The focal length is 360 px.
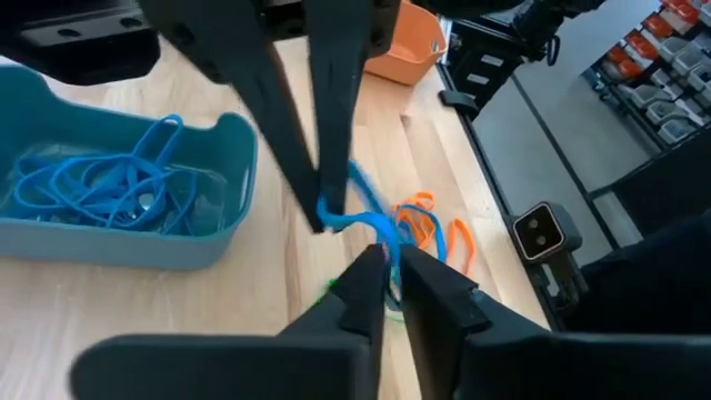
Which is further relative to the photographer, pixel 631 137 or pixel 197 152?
pixel 631 137

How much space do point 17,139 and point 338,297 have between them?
263mm

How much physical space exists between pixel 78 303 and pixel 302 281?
0.13 m

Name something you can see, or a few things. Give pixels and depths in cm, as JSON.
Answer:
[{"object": "blue basket", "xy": [212, 211], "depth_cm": 25.8}]

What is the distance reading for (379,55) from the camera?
14.0cm

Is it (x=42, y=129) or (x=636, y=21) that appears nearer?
(x=42, y=129)

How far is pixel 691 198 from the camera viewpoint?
70.69 inches

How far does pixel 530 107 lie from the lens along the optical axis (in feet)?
8.42

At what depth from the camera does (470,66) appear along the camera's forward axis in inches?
26.50

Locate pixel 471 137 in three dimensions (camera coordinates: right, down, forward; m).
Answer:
(0.143, -0.084, 0.455)

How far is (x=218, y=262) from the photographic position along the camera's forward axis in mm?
243

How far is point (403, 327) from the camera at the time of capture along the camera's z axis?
26.5 cm

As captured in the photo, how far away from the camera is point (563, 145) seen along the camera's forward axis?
7.940ft

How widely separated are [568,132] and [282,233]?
111.04 inches

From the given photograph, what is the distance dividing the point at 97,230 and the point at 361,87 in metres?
0.32

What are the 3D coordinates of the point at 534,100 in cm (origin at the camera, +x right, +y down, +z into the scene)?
(131.6, -76.8, 267.0)

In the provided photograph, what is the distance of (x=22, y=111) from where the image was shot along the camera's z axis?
21.7cm

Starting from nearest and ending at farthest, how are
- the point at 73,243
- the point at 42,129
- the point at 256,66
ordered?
the point at 256,66 < the point at 73,243 < the point at 42,129
